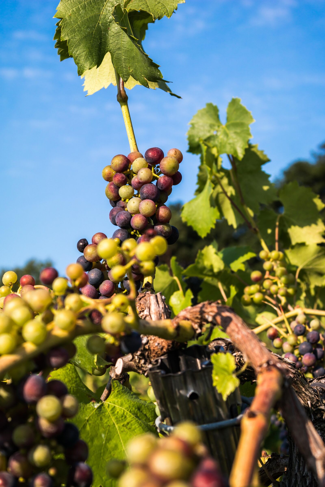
required jaw opening for the grape stem at <126, 112>:
0.5 cm.
the large green leaf at <201, 211> camera distance:
70.0 cm.
the grape stem at <126, 112> distance to camera:
47.7 cm.
